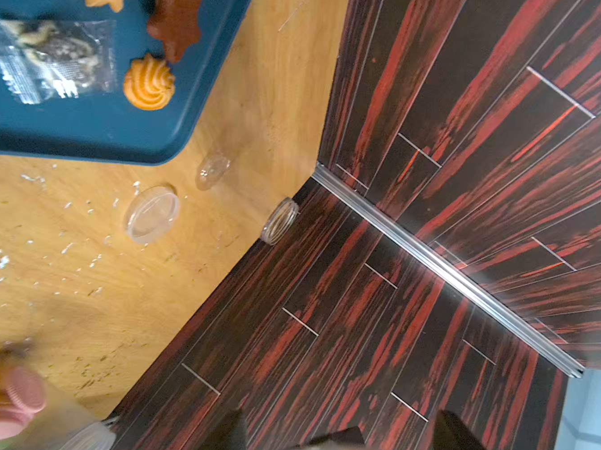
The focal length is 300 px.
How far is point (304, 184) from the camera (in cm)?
87.1
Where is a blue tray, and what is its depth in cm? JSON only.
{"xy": [62, 122], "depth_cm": 20.5}
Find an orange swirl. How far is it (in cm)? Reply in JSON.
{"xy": [149, 81], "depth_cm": 22.9}
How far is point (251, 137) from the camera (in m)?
0.438
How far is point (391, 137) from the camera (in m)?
0.641
